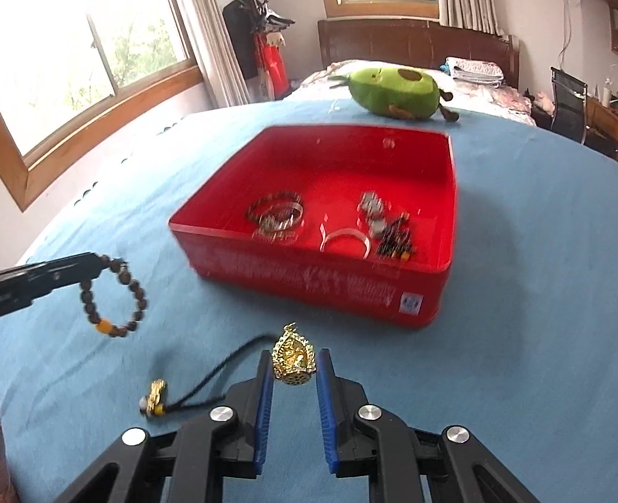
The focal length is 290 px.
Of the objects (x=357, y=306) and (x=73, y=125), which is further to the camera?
(x=73, y=125)

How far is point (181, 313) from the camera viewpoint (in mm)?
260

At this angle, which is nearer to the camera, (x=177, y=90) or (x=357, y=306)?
(x=357, y=306)

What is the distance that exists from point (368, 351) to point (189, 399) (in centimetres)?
14.9

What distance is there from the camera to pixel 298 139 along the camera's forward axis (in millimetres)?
391

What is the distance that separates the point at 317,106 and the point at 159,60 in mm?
1642

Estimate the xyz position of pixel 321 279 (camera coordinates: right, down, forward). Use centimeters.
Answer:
(0.9, 2.0, 21.6)

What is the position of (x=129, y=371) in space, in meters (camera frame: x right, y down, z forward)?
(-0.171, 0.110, 0.220)

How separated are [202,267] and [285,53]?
2851 millimetres

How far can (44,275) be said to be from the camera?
0.392ft

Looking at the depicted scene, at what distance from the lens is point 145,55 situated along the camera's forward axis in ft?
4.430

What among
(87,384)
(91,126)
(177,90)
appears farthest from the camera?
(177,90)

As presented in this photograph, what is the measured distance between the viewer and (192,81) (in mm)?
1651

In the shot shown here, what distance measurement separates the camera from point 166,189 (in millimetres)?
458

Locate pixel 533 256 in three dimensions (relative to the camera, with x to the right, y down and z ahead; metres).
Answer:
(0.238, -0.002, 0.241)

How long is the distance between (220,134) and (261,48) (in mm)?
1909

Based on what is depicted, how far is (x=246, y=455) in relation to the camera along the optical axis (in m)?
0.060

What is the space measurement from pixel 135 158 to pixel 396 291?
2.442 ft

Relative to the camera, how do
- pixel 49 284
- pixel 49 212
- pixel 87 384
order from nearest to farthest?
1. pixel 49 284
2. pixel 87 384
3. pixel 49 212

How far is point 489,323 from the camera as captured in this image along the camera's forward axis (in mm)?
204

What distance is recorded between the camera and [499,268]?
9.44 inches

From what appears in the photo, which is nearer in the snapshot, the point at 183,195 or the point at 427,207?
the point at 427,207

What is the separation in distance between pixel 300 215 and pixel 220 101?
1.913 metres
